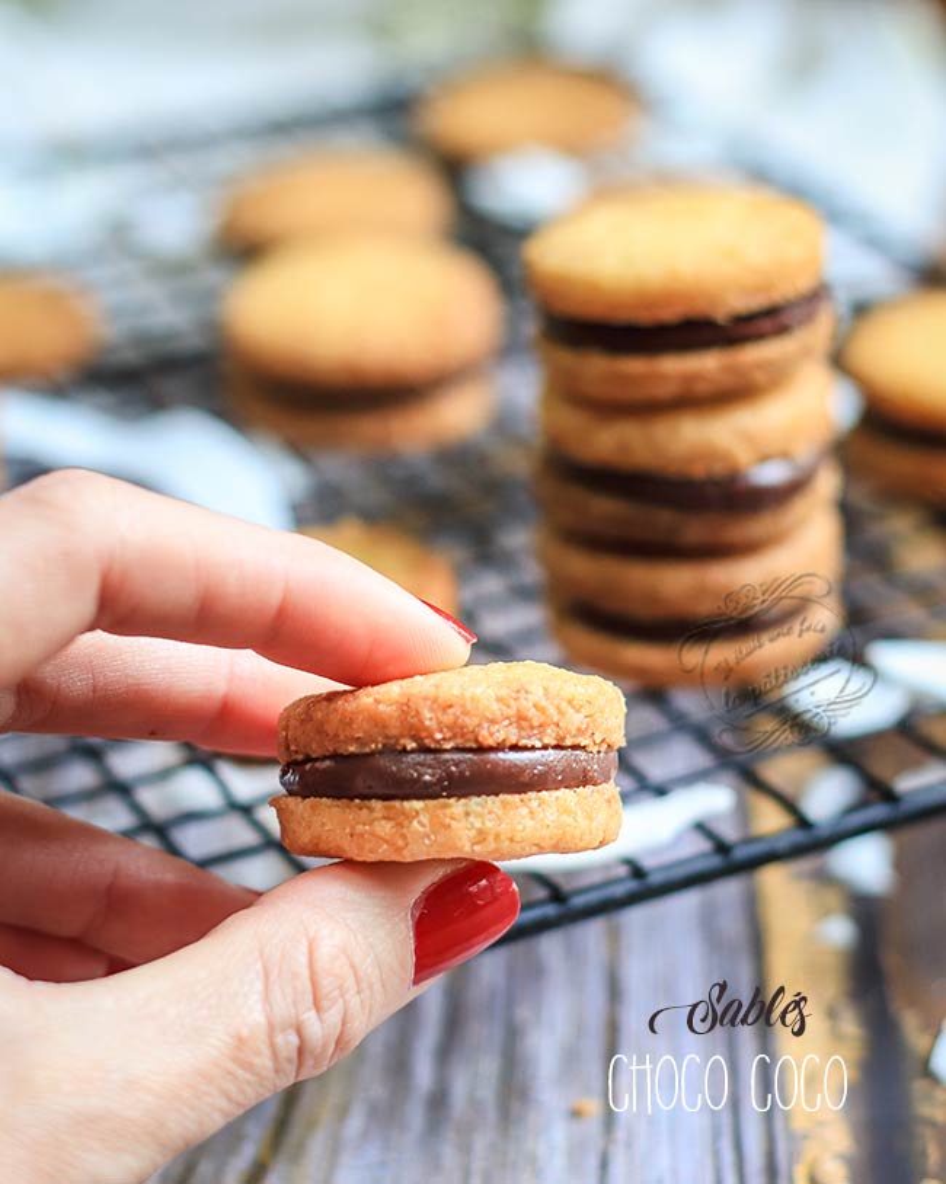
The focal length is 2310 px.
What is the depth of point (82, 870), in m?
0.302
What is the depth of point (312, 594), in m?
0.275
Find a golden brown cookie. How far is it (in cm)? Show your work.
Position in the image: (453, 767)
Edges: (281, 781), (622, 744)
Size in the image = √((622 − 281)² + (781 − 744)²) = 343 px
Physical size ≈ 4.0 cm
Distance = focal length × physical size ÷ size in the image = 2310 × 4.0 ÷ 343 = 26.9 cm
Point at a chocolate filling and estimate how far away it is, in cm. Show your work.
Position in the image: (448, 774)
Edges: (280, 780), (614, 765)
Size in the image = √((614 − 280)² + (780 − 765)²) = 334 px
Physical size ≈ 3.9 cm
Distance = focal length × physical size ÷ size in the image = 2310 × 3.9 ÷ 334 = 27.0 cm
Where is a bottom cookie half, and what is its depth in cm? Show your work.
Position in the image: (451, 825)
Edges: (280, 828), (620, 819)
Size in the image = √((620 − 280)² + (828 − 819)²) = 340 px
Physical size ≈ 4.0 cm
Distance = focal length × physical size ÷ size in the image = 2310 × 4.0 ÷ 340 = 27.2 cm
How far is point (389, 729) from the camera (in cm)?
26.9
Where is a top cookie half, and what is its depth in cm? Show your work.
Position in the image: (460, 714)
Edges: (280, 723), (623, 703)
Size in the image = √((623 − 280)² + (723 − 703)²) = 344 px
Physical size ≈ 4.0 cm
Distance = focal length × physical size ÷ size in the image = 2310 × 4.0 ÷ 344 = 26.9 cm
